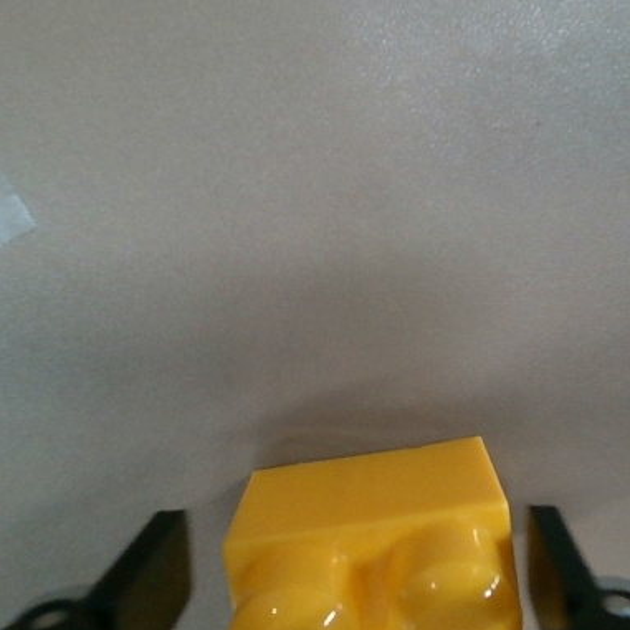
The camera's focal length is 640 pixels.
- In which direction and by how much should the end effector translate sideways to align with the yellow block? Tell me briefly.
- About 0.4 cm to the right, I think.
